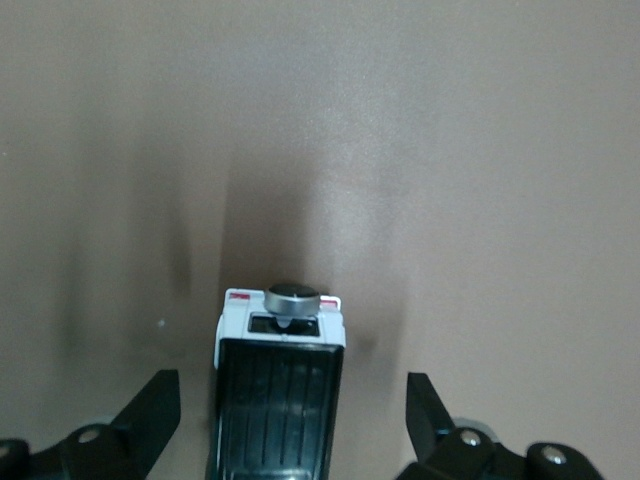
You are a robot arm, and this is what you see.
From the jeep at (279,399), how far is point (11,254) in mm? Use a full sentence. The distance of the jeep at (279,399) from point (11,254) is about 127 mm.
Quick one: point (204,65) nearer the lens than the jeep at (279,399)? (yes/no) no
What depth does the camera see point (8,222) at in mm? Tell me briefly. In camera coordinates, point (8,222) has a depth of 157 mm.
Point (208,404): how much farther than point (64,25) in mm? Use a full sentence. How much farther point (208,404) is than point (64,25) from the camera: 30 mm.
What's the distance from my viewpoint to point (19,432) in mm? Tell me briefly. Point (19,432) sits 169 mm from the camera.
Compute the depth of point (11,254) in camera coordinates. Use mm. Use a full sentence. From the look of it, point (11,254) is 159 mm from the camera.
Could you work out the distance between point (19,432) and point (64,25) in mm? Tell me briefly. distance from point (19,432) to point (64,25) is roughly 173 mm
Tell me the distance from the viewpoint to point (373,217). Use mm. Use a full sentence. From the viewpoint of this photo, point (373,217) is 177 mm away.
